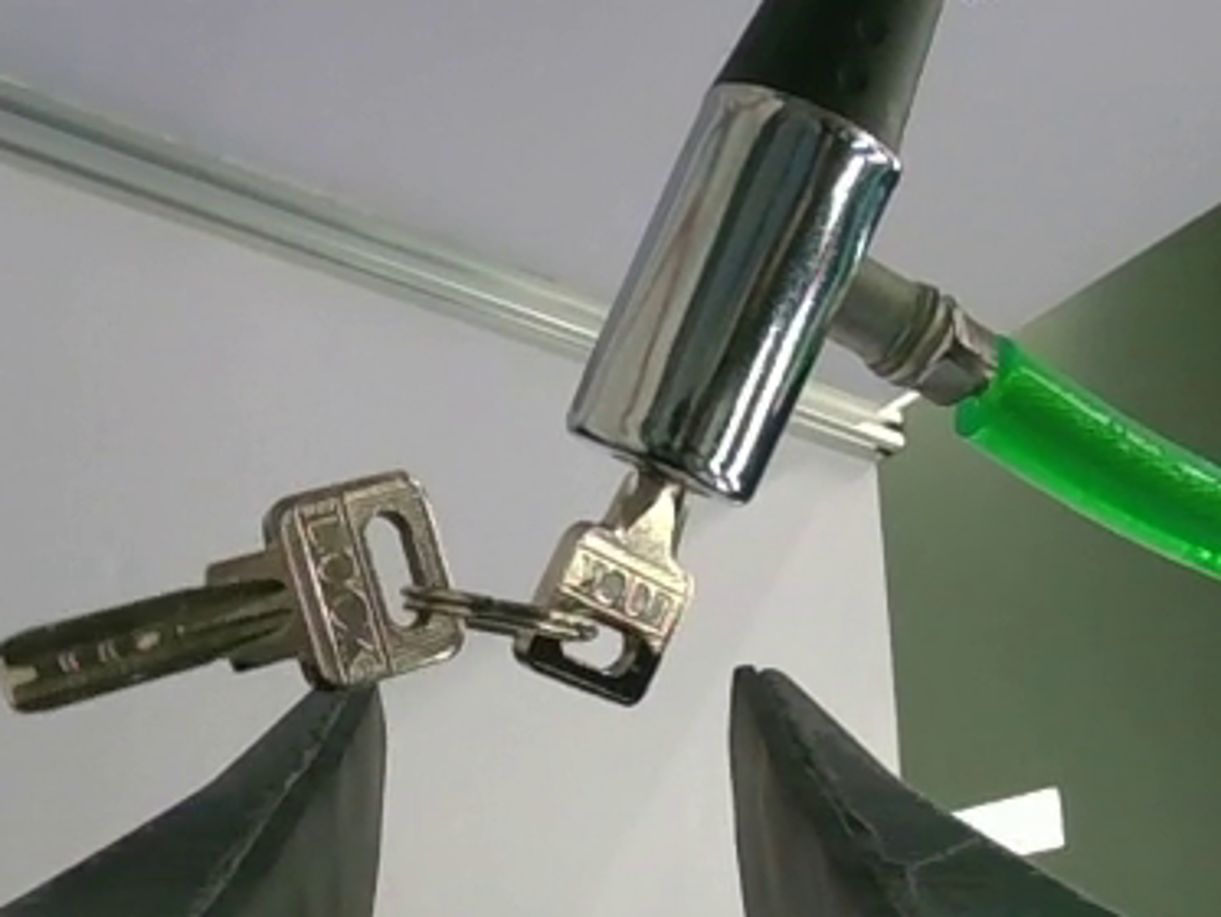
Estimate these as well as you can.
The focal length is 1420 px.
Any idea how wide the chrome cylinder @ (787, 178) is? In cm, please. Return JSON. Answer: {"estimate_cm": 2.0}
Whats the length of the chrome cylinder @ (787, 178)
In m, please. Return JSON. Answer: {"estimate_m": 0.038}
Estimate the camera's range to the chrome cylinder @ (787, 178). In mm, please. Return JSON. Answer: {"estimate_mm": 134}
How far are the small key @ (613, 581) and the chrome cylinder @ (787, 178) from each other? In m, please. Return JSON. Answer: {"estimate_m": 0.041}
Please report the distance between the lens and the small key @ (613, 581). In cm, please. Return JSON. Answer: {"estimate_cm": 13.5}
